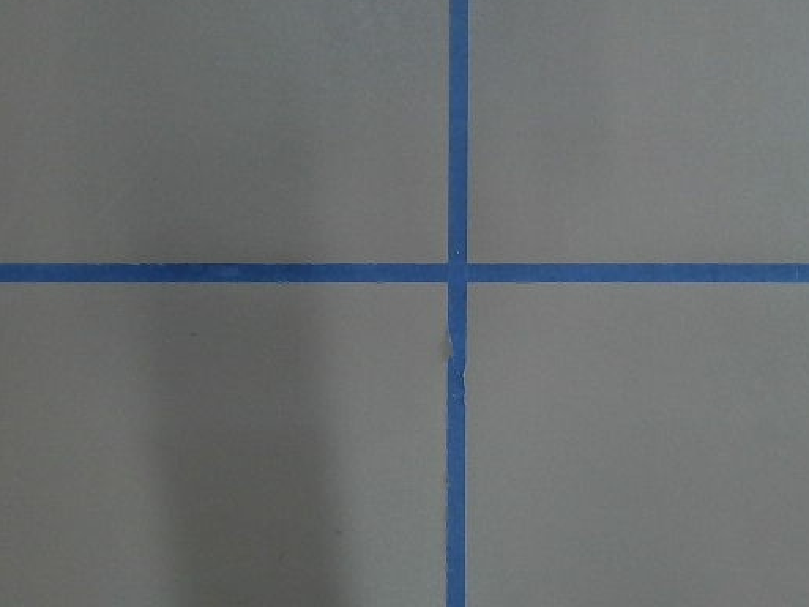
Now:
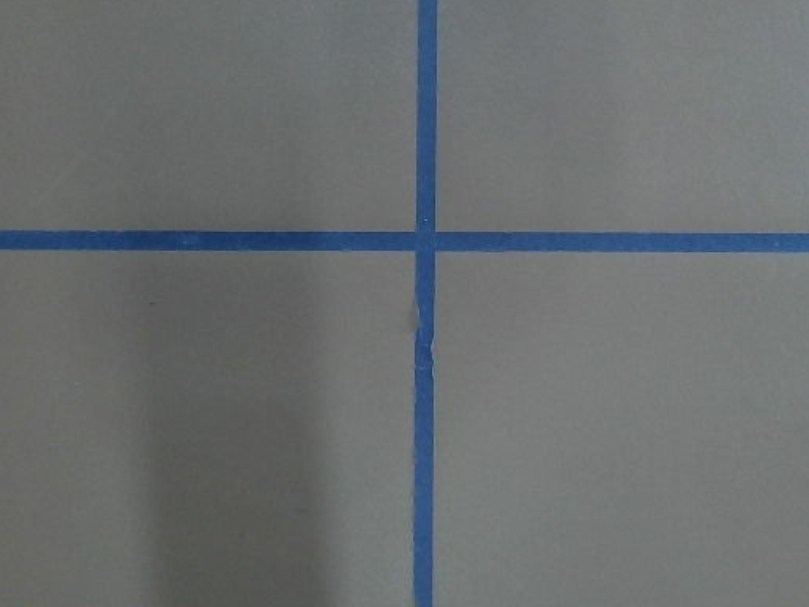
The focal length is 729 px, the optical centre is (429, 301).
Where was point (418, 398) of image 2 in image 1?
[451, 424]
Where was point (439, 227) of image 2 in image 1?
[470, 259]
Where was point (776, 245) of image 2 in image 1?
[797, 275]
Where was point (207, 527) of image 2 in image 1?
[247, 549]
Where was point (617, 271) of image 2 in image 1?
[643, 302]
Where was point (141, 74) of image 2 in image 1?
[180, 111]
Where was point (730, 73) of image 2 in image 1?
[753, 108]
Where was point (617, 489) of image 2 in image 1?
[642, 511]
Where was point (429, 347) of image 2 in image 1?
[461, 375]
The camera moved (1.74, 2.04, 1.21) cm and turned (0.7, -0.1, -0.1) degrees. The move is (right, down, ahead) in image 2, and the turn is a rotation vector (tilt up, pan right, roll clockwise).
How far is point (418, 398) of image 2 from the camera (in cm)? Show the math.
In image 1: (451, 424)
Lens distortion: small
Without the rotation = (451, 424) rotated by (-0.7, 0.1, 0.1) degrees = (452, 433)
Parallax in y = 433 - 398 = 35 px
Pixels from centre = 433 - 301 = 132 px
Depth = (focal length * move down - pixels from centre * move ahead) / parallax = (729 * 2.04 - 132 * 1.21) / 35 = (1487.16 - 159.72) / 35 = 1327.44 / 35 = 37.9 cm
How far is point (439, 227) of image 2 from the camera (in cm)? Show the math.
In image 1: (470, 259)
Lens distortion: small
Without the rotation = (470, 259) rotated by (-0.7, 0.1, 0.1) degrees = (471, 268)
Parallax in y = 268 - 227 = 41 px
Pixels from centre = 268 - 301 = -33 px
Depth = (focal length * move down - pixels from centre * move ahead) / parallax = (729 * 2.04 - (-33) * 1.21) / 41 = (1487.16 - (-39.93)) / 41 = 1527.09 / 41 = 37.2 cm
